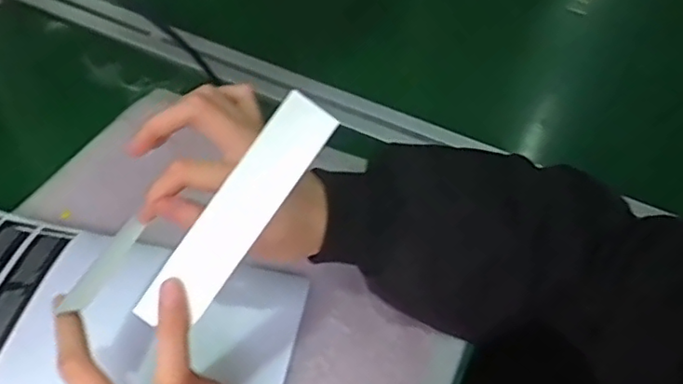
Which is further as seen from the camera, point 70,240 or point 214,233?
point 70,240

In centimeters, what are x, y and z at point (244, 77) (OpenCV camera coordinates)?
(-9.2, -10.8, 55.5)

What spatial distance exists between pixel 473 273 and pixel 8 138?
1.939ft

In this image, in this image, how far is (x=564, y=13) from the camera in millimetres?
1214

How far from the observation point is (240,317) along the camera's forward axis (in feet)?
1.243

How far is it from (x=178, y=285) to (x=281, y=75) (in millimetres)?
337

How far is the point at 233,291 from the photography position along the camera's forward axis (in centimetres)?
39.2

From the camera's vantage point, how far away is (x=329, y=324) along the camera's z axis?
1.262ft

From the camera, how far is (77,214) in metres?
0.435

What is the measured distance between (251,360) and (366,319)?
0.080 meters

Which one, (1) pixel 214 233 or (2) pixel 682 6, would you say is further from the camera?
(2) pixel 682 6

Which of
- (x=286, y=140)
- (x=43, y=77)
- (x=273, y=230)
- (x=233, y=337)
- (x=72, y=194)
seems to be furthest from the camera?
(x=43, y=77)

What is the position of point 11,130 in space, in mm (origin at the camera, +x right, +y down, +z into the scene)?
(-387, -71, 694)

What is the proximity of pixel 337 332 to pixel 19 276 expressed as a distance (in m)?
0.211

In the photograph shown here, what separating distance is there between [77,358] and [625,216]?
35.1cm

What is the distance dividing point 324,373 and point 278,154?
0.171m

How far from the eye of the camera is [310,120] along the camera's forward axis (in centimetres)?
25.0

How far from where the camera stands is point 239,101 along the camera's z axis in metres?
0.345

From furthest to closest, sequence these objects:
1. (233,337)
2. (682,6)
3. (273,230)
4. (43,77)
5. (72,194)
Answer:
(682,6)
(43,77)
(72,194)
(233,337)
(273,230)

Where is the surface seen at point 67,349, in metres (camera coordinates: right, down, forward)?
(-0.126, 0.073, 0.271)

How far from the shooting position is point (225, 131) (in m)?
0.313

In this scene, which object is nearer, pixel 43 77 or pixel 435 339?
pixel 435 339

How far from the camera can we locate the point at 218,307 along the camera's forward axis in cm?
38.3
